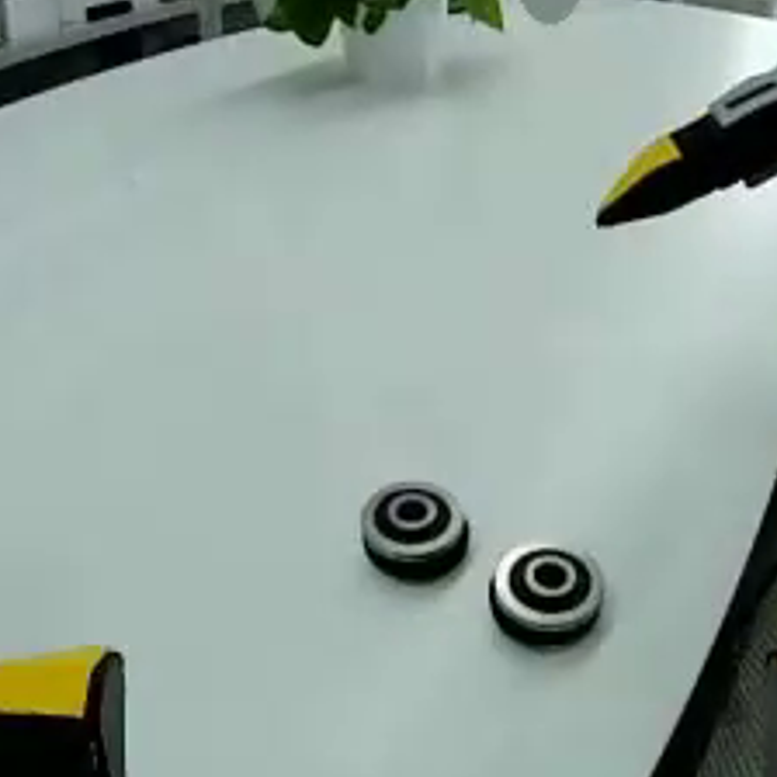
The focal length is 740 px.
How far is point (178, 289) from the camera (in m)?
0.485
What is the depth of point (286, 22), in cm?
87.9
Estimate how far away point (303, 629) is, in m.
0.263
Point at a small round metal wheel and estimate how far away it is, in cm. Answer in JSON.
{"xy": [414, 528], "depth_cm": 28.3}
